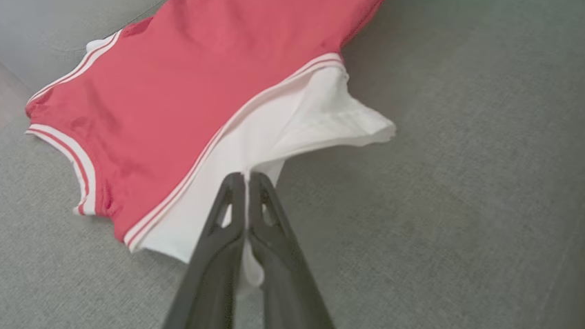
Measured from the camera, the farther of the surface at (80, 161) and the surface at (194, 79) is the surface at (194, 79).
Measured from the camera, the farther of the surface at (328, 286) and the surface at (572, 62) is the surface at (572, 62).
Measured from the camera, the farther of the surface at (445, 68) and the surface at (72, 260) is the surface at (445, 68).
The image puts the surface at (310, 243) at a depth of 19.4 cm.
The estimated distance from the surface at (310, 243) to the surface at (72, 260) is 15.2 cm.
